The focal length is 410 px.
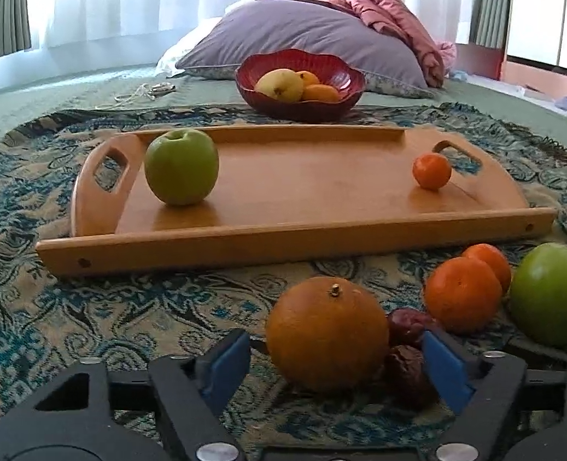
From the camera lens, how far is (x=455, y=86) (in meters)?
1.20

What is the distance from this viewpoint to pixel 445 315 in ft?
0.62

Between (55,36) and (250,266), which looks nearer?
(250,266)

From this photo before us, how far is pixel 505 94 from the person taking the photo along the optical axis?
3.699ft

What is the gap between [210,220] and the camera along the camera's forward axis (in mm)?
288

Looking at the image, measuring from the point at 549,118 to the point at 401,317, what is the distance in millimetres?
943

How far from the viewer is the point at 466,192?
346 mm

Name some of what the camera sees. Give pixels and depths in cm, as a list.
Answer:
- large orange (327, 333): 14.9 cm
- wooden tray (287, 245): 24.3 cm

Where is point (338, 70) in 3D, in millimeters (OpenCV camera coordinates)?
(93, -288, 690)

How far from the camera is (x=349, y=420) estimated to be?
14.7 centimetres

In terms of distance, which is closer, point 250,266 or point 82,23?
point 250,266

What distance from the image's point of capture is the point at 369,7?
1.08 meters

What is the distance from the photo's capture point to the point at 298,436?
0.464 feet

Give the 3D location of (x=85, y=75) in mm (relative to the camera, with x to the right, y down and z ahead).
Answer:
(-813, -613, 1415)

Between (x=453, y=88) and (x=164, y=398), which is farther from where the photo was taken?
(x=453, y=88)

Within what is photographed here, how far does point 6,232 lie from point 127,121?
0.34 m

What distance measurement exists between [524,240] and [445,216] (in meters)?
0.08

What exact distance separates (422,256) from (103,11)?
1.73 meters
